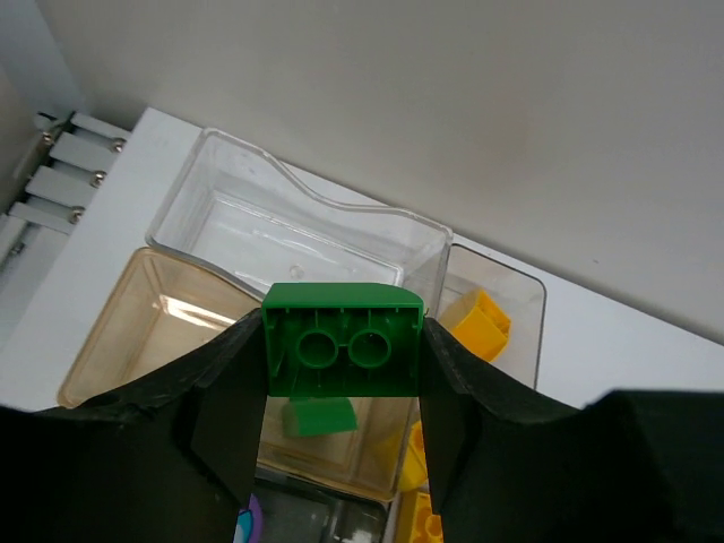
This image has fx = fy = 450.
| sensor-to-loose green lego at (319, 416) distance (mm) | 234 |
| depth to point (481, 307) (mm) | 290 |
| more remote of point (279, 388) and point (514, 101) | point (514, 101) |
| 3D dist the loose green lego at (319, 416) to point (481, 307) (mm) | 127 |
